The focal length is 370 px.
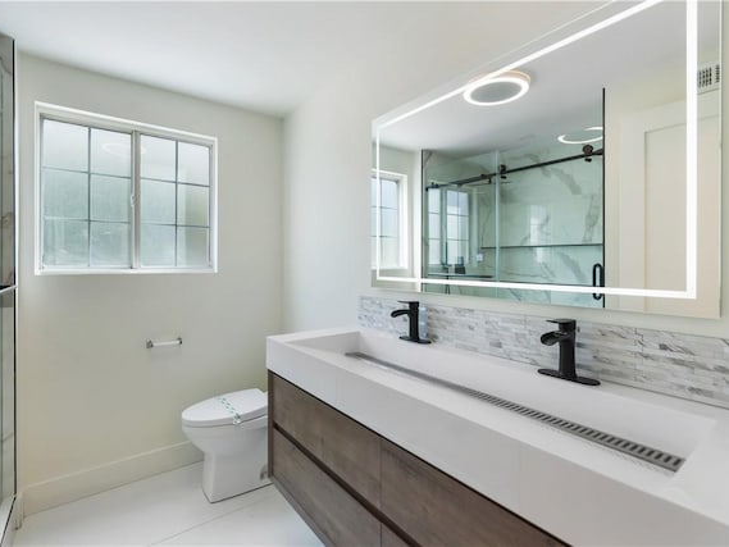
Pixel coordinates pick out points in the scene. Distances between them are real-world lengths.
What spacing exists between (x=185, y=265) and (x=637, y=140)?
2.41m

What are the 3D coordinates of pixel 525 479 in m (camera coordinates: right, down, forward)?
(0.31, 0.40, 0.72)

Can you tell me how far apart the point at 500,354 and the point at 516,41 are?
1080 millimetres

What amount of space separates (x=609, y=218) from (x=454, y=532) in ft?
3.07

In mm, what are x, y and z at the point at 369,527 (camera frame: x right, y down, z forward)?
(15, 778, 1138)

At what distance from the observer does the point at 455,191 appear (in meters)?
1.57

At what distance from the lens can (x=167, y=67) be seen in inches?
77.9

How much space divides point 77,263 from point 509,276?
2292 mm

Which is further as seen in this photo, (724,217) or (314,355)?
(314,355)

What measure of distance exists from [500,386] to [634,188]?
693 millimetres

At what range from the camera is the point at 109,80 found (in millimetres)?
2069

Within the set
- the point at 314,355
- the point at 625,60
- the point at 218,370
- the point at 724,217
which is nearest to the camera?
the point at 724,217

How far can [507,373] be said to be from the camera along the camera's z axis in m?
1.20

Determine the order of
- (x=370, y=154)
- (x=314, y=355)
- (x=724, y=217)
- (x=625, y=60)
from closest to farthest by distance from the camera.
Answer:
1. (x=724, y=217)
2. (x=625, y=60)
3. (x=314, y=355)
4. (x=370, y=154)

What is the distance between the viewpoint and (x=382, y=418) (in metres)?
1.07

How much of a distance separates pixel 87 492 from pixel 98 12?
2.39m

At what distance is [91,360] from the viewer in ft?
6.68

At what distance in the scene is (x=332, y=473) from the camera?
1.32m

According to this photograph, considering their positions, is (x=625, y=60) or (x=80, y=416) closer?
(x=625, y=60)

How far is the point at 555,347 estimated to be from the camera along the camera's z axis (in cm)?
118

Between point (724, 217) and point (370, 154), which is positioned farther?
point (370, 154)

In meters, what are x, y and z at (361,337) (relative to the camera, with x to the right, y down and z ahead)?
(-0.01, 0.32, 1.84)

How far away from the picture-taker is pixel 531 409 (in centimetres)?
110
